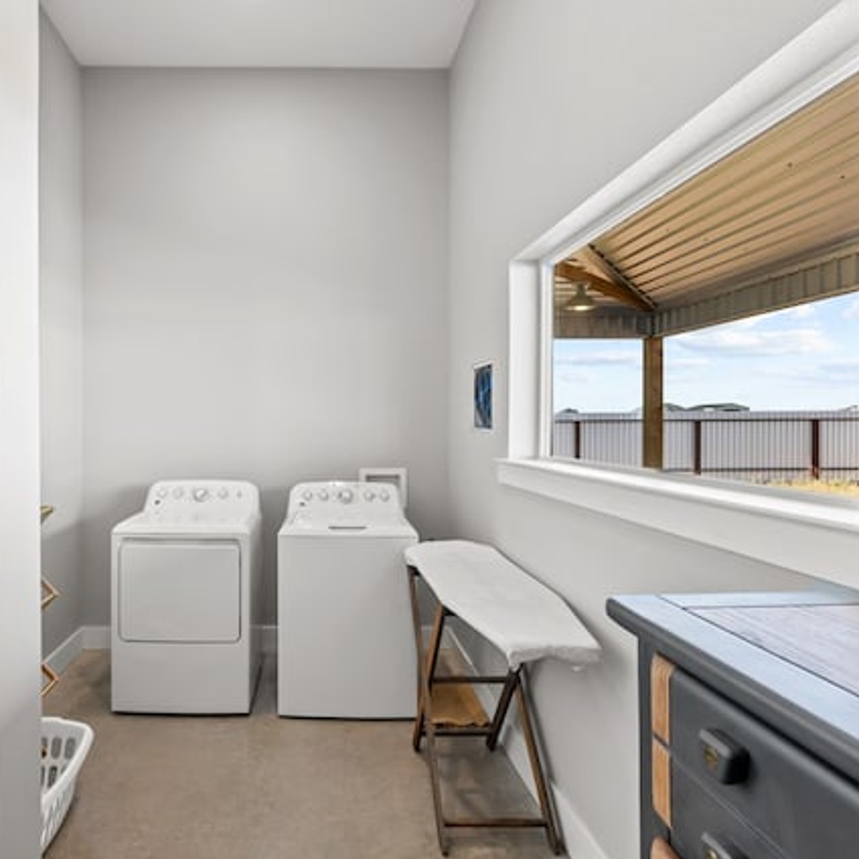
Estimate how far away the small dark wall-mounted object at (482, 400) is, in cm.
296.3
